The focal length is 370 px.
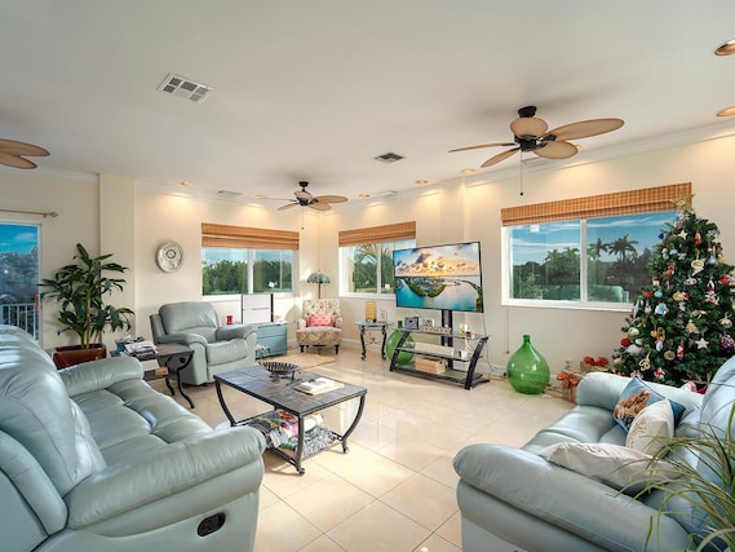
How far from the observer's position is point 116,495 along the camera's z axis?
129 cm

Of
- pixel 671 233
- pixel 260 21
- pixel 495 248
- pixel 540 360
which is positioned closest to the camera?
pixel 260 21

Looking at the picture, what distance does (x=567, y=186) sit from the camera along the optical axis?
430cm

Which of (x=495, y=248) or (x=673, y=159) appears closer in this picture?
(x=673, y=159)

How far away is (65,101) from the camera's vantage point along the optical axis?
2738 mm

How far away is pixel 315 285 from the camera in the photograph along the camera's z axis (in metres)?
7.20

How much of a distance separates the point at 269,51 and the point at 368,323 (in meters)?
4.20

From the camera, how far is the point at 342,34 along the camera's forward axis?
2.05 metres

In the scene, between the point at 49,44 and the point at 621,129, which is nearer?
the point at 49,44

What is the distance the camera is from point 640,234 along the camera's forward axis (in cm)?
397

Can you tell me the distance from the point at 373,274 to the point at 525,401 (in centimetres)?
341

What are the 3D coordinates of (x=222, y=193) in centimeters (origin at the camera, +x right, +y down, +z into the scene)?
(-232, -132, 583)

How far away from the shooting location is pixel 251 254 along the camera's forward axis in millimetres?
6470

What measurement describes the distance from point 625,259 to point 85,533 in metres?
4.84

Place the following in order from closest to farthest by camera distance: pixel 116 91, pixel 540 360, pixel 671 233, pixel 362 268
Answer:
pixel 116 91 < pixel 671 233 < pixel 540 360 < pixel 362 268

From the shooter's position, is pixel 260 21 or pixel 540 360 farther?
pixel 540 360

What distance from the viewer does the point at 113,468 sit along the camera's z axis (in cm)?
138

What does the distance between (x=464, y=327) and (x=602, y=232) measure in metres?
1.96

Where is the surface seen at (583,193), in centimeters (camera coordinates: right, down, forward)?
(245, -94, 420)

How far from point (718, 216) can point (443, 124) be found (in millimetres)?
2688

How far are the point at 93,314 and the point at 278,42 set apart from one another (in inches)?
166

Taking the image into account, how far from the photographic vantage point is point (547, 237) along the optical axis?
15.2 feet

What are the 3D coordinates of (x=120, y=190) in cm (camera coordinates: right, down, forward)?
(-327, -113, 481)
